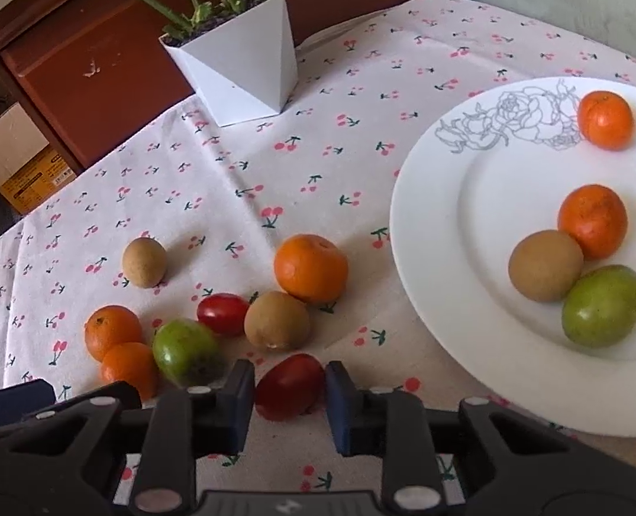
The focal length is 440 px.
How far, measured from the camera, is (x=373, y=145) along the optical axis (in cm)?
26.0

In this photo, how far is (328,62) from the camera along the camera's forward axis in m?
0.360

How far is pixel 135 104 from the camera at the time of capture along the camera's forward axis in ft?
1.183

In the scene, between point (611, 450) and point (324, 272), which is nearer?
point (611, 450)

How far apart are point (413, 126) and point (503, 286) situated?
0.130m

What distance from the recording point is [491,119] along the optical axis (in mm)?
222

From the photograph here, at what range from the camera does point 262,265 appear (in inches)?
8.81

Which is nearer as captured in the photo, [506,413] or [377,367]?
[506,413]

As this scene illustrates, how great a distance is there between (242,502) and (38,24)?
1.252ft

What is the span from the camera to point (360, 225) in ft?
0.727

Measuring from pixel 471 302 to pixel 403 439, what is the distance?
10.0 cm

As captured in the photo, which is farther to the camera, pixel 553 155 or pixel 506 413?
pixel 553 155

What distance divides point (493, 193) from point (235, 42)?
7.75 inches

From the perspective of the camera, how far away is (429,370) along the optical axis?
161mm

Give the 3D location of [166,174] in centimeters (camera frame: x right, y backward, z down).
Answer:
(-11.6, -32.1, -6.5)

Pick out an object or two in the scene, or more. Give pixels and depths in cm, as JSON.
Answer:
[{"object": "white plate", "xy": [440, 237], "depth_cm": 18.8}, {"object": "green fruit", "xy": [603, 306], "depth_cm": 12.6}]

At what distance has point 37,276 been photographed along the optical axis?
286 mm

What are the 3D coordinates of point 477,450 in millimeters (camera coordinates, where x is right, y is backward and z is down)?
(31, -74, 36)
